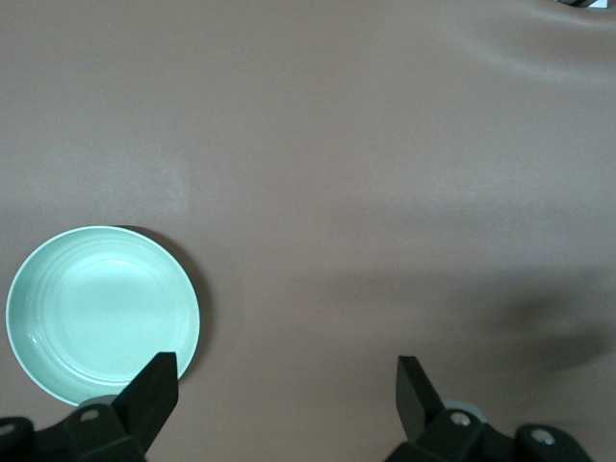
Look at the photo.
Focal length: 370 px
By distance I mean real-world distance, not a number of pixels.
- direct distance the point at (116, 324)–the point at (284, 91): 31.4 cm
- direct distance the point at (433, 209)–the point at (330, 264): 13.1 cm
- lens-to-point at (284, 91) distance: 40.1 cm
